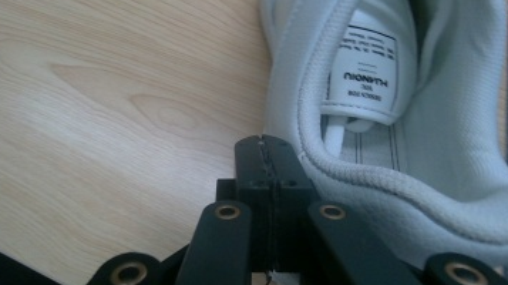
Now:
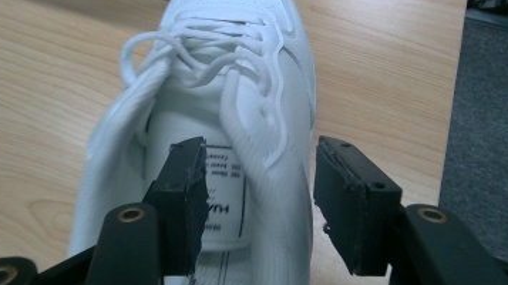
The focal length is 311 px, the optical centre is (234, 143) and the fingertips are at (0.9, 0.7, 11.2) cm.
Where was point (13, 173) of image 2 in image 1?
[108, 67]
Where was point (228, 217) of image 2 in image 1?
[386, 91]
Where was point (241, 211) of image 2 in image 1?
[395, 88]
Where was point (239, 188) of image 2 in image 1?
[394, 68]
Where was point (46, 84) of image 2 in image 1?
out of view
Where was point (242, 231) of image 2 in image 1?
[393, 107]
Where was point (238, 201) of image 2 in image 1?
[393, 79]
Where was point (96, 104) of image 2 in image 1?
[188, 15]
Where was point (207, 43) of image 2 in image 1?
out of view
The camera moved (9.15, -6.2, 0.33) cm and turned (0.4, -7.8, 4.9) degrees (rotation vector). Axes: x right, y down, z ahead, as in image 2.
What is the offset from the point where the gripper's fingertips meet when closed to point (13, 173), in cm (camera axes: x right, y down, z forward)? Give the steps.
Match in image 1: (108, 67)
Lens distortion: small
With the camera's turn undone = (108, 67) rotated by (-0.4, 7.8, -4.9) degrees = (150, 81)
Parallax in x = 150 - 13 = 137 px
Pixels from centre = 150 - 234 = -84 px
Depth = (focal length × move right - pixels from centre × move ahead) / parallax = (311 × 9.15 - (-84) × 0.33) / 137 = (2845.65 - (-27.72)) / 137 = 2873.37 / 137 = 21.0 cm
Right of the camera ≈ -15.1 cm
Down from the camera ≈ 2.0 cm
From the fingertips = (right, down, depth) - fingertips = (-15.1, 2.0, 21.0) - (0.9, 0.7, 11.2) = (-16.0, 1.3, 9.8) cm
Between the fingers? no
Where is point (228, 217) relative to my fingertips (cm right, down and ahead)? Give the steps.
Match in image 1: (386, 91)
Lens distortion: small
With the camera's turn undone = (386, 91) rotated by (-0.4, 7.8, -4.9) degrees = (437, 73)
Parallax in x = 437 - 228 = 209 px
Pixels from centre = 437 - 234 = 203 px
Depth = (focal length × move right - pixels from centre × move ahead) / parallax = (311 × 9.15 - 203 × 0.33) / 209 = (2845.65 - 66.99) / 209 = 2778.66 / 209 = 13.3 cm
Right of the camera = (x - centre x) × depth / focal length = (228 - 234) × 13.3 / 311 = -0.3 cm
Down from the camera = (y - centre y) × depth / focal length = (217 - 143) × 13.3 / 311 = 3.2 cm
From the fingertips = (right, down, depth) - fingertips = (-0.3, 3.2, 13.3) - (0.9, 0.7, 11.2) = (-1.2, 2.5, 2.1) cm
Between the fingers? no
